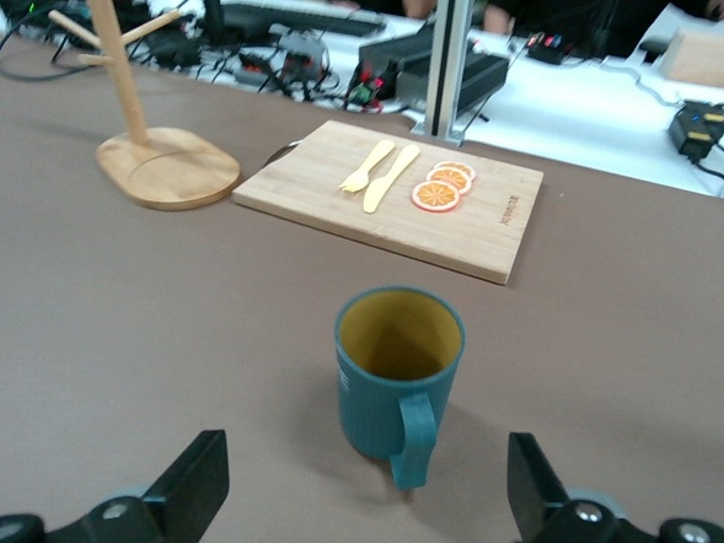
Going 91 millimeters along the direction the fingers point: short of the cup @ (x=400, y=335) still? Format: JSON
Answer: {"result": true}
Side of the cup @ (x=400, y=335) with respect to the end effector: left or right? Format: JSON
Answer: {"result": "right"}
